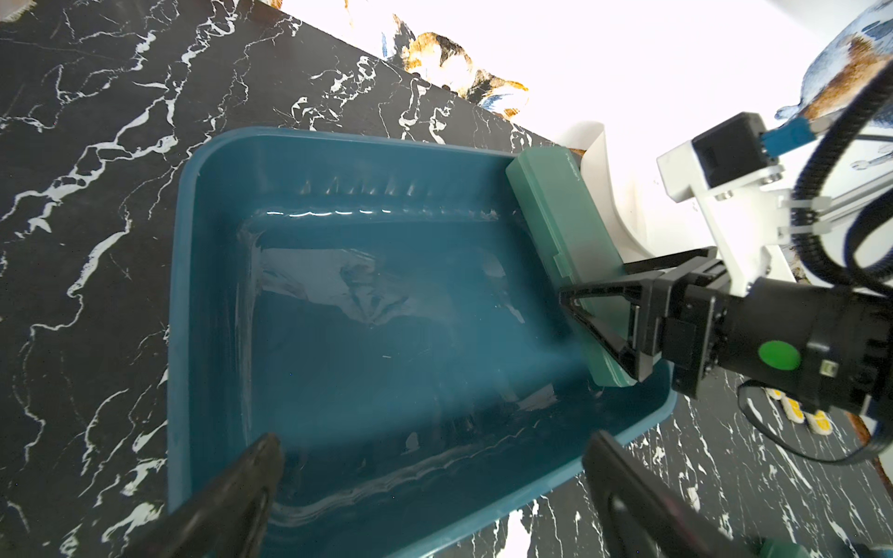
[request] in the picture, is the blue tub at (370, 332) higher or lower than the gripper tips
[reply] Higher
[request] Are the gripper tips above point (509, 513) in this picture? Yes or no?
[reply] Yes
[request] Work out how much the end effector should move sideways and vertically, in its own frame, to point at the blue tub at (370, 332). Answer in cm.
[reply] Left by 5.4 centimetres and down by 6.6 centimetres
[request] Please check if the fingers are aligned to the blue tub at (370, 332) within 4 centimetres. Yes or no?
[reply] No
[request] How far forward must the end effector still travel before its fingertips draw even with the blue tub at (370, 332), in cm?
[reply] ~14.2 centimetres
